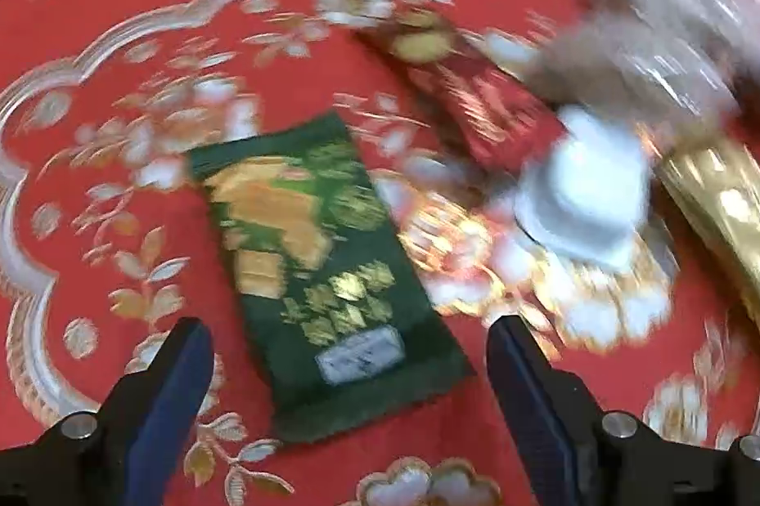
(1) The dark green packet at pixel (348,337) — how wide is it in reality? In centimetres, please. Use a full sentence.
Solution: For the dark green packet at pixel (348,337), the width is 4.7 centimetres.
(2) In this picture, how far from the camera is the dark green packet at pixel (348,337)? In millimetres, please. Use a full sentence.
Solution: The range from the camera to the dark green packet at pixel (348,337) is 127 millimetres.
